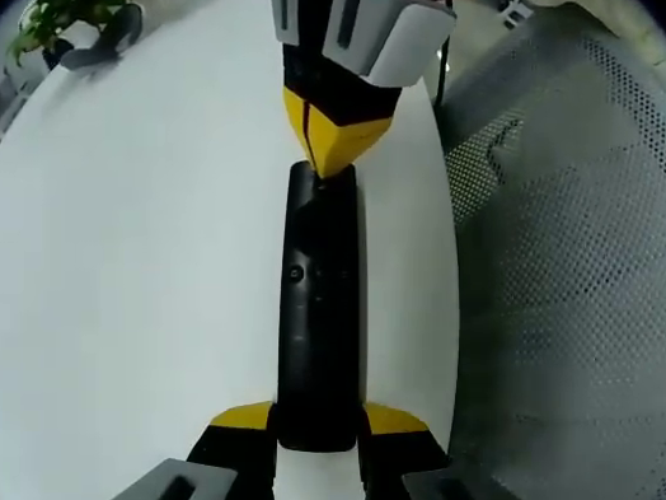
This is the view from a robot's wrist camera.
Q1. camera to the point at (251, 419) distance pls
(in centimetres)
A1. 7.9 cm

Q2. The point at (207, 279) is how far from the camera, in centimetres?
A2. 14.2 cm

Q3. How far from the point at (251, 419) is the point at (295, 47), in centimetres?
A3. 14.7 cm

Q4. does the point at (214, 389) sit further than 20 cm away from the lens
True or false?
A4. false

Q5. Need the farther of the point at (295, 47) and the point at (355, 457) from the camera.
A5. the point at (355, 457)

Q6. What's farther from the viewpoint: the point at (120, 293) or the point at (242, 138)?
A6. the point at (242, 138)

